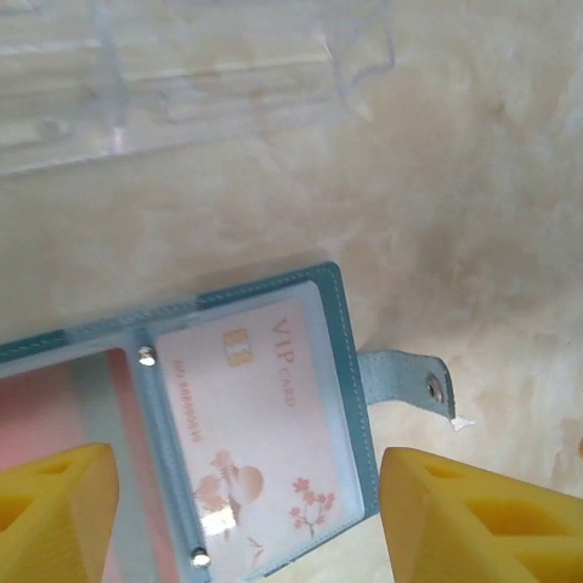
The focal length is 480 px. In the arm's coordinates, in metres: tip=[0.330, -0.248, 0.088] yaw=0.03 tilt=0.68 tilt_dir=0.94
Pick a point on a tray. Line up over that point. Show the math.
Tray: pixel (107, 109)
Where the gripper would land: (158, 415)
Offset right in the picture ≈ -0.017 m
Offset up in the picture ≈ 0.100 m
Picture right, in the arm's axes = (cos(yaw), sin(yaw)) = (cos(0.03), sin(0.03)) = (1.000, 0.030)
Picture up, in the arm's axes = (-sin(yaw), cos(yaw)) = (-0.030, 1.000)
Move = offset right × picture right + offset up × picture up = -0.017 × (1.000, 0.030) + 0.100 × (-0.030, 1.000) = (-0.020, 0.099) m
New position = tip + move = (0.330, -0.248) + (-0.020, 0.099) = (0.310, -0.149) m
Distance to move = √((-0.020)² + 0.099²) = 0.101 m
Lined up to begin with (within 0.02 m)? 0.101 ≥ 0.02, so no
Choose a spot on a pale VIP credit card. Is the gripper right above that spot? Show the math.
Pale VIP credit card: pixel (265, 413)
Where the gripper would land: (158, 415)
Offset right in the picture ≈ 0.038 m
Offset up in the picture ≈ -0.002 m
Picture right, in the arm's axes = (cos(yaw), sin(yaw)) = (cos(0.03), sin(0.03)) = (1.000, 0.030)
Picture up, in the arm's axes = (-sin(yaw), cos(yaw)) = (-0.030, 1.000)
Move = offset right × picture right + offset up × picture up = 0.038 × (1.000, 0.030) + (-0.002) × (-0.030, 1.000) = (0.038, -0.001) m
New position = tip + move = (0.330, -0.248) + (0.038, -0.001) = (0.368, -0.249) m
Distance to move = √(0.038² + (-0.001)²) = 0.038 m
Lined up (within 0.02 m)? 0.038 ≥ 0.02, so no
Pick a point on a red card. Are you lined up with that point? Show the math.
Red card: pixel (22, 413)
Where the gripper would land: (158, 415)
Offset right in the picture ≈ -0.040 m
Offset up in the picture ≈ 0.002 m
Picture right, in the arm's axes = (cos(yaw), sin(yaw)) = (cos(0.03), sin(0.03)) = (1.000, 0.030)
Picture up, in the arm's axes = (-sin(yaw), cos(yaw)) = (-0.030, 1.000)
Move = offset right × picture right + offset up × picture up = -0.040 × (1.000, 0.030) + 0.002 × (-0.030, 1.000) = (-0.040, 0.001) m
New position = tip + move = (0.330, -0.248) + (-0.040, 0.001) = (0.290, -0.247) m
Distance to move = √((-0.040)² + 0.001²) = 0.040 m
Lined up (within 0.02 m)? 0.040 ≥ 0.02, so no
